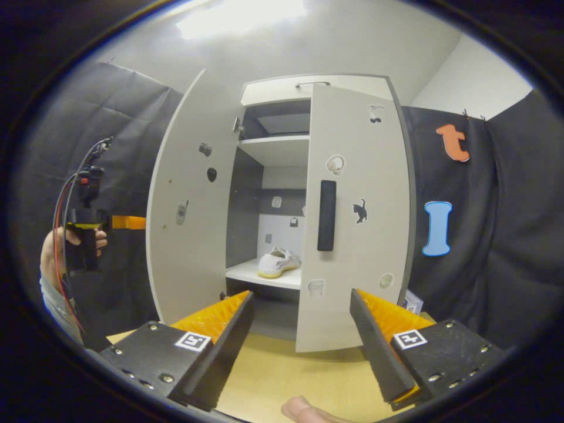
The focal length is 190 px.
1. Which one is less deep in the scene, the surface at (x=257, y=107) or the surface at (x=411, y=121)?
Looks like the surface at (x=257, y=107).
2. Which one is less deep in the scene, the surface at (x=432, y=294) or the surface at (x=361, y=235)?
Looks like the surface at (x=361, y=235).
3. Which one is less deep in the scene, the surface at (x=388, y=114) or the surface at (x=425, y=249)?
Looks like the surface at (x=388, y=114).
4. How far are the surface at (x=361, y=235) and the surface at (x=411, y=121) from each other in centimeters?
approx 95.7 centimetres
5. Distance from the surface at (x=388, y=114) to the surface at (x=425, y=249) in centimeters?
Approximately 74.9 centimetres.
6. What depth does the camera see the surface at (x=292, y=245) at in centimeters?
Roughly 75.3 centimetres.
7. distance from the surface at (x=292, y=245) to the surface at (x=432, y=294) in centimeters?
Just about 82.4 centimetres.
